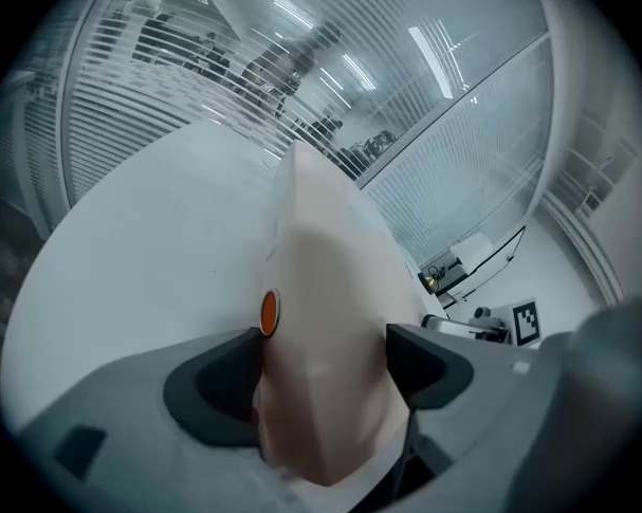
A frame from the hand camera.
Would you say the envelope at column 327, row 301 is behind the spot at column 469, row 190, depth-wise, from the camera's view?

No.

What's the extra depth of the spot at column 399, row 159 beyond the spot at column 301, row 341?

0.41 m.

When you look at this picture and think about how far things are from the camera, which would you say is nearer, the spot at column 391, row 183 or the spot at column 344, row 111?

The spot at column 344, row 111.

What's the camera depth reading for the spot at column 387, row 123?

0.39 m.

